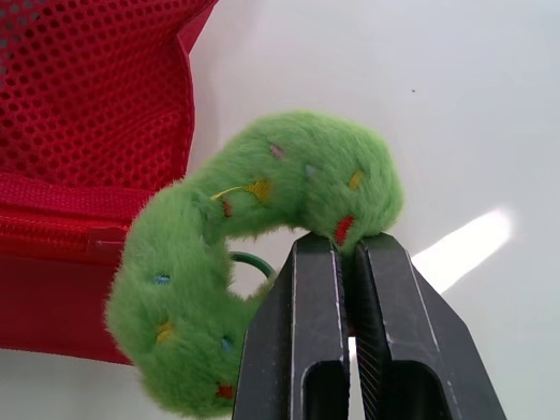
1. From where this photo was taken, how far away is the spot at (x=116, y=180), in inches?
Roughly 6.1 in
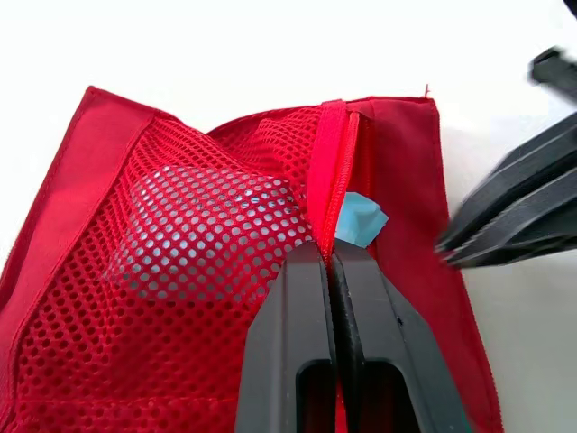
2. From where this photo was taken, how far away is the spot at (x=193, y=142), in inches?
Roughly 5.8 in
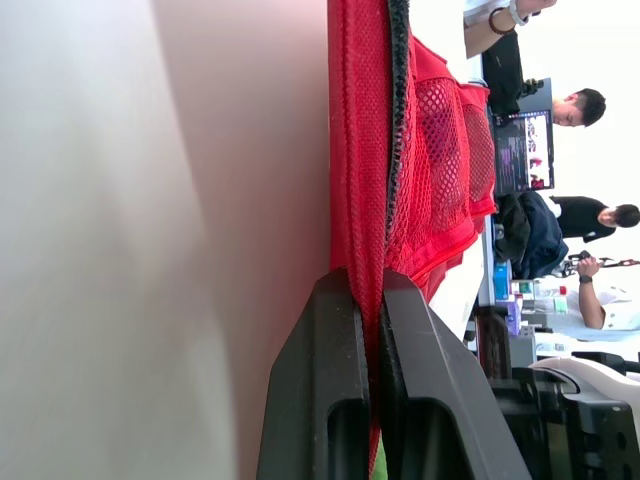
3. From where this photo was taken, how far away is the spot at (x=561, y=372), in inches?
Roughly 7.1 in
